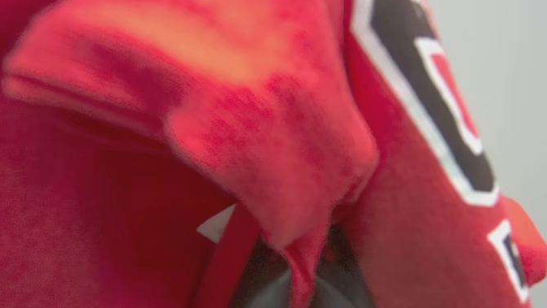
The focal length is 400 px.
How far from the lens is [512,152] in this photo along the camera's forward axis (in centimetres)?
52.5

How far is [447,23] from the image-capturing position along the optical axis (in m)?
0.530

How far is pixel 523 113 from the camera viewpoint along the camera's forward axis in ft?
1.658

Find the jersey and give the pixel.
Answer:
(11, 210)

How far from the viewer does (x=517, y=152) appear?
0.521m

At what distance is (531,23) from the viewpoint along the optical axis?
474 mm

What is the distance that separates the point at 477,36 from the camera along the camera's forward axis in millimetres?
514

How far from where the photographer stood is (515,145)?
52.0cm
